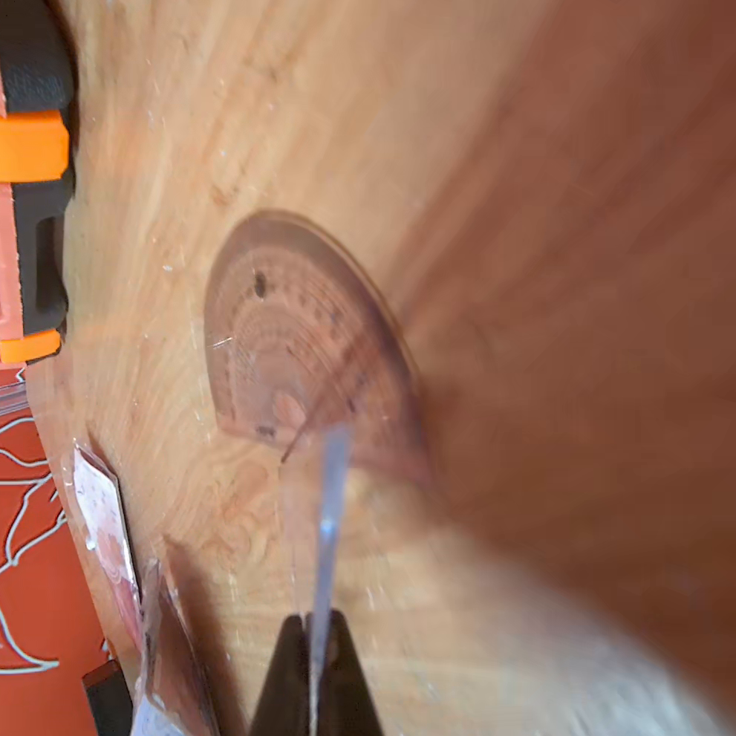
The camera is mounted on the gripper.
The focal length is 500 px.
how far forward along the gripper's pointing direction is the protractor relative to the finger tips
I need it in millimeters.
Still 46mm.
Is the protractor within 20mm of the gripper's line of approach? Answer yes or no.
No.
